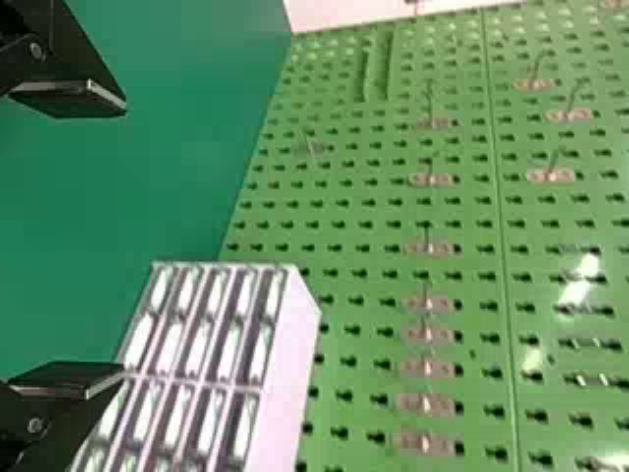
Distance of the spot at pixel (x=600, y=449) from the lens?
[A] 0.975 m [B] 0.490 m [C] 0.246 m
[B]
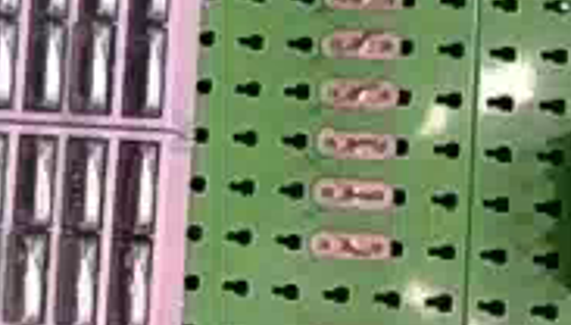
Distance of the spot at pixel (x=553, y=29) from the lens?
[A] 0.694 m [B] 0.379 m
[A]
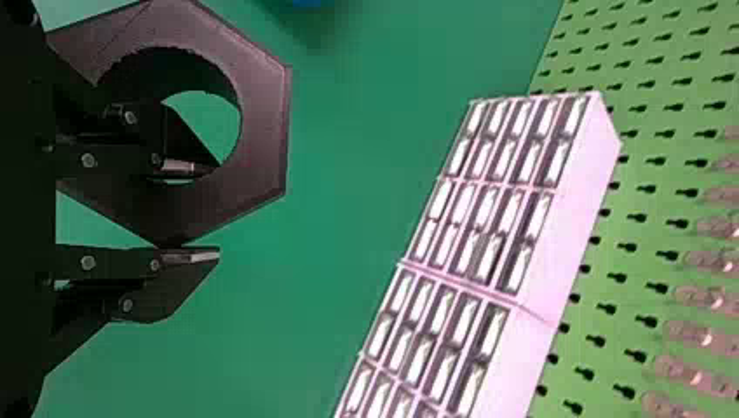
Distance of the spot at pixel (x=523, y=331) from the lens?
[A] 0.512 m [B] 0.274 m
[A]
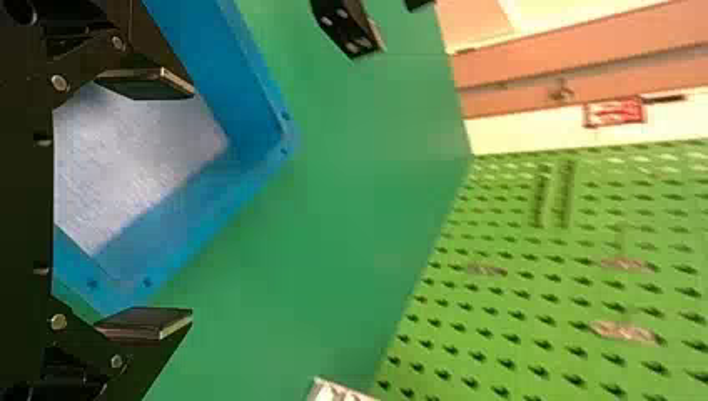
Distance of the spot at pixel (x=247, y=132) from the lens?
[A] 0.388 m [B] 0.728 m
[A]
